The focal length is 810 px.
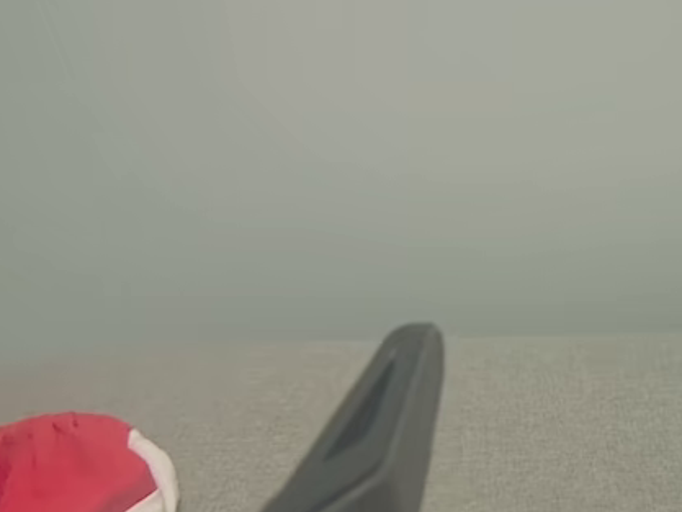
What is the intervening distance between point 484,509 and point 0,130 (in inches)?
21.98

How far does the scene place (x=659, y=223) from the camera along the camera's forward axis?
716mm

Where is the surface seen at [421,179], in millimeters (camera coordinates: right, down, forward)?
(69, -67, 733)

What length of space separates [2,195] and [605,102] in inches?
19.94

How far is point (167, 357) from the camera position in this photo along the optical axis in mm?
544

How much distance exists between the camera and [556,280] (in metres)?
0.757

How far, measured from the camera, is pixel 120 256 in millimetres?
801

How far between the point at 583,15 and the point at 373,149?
0.212 meters

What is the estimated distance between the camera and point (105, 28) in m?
0.713

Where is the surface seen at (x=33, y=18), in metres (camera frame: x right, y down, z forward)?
(-0.224, -0.182, 0.716)

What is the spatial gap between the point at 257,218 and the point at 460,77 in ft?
0.711

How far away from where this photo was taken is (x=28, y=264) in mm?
814

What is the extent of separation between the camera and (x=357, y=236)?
0.765m

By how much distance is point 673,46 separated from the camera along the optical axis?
64.6 cm

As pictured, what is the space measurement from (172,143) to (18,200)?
0.137m

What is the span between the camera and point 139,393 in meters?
0.503

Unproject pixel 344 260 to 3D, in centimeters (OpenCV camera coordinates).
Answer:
(0.5, 0.5, 77.7)
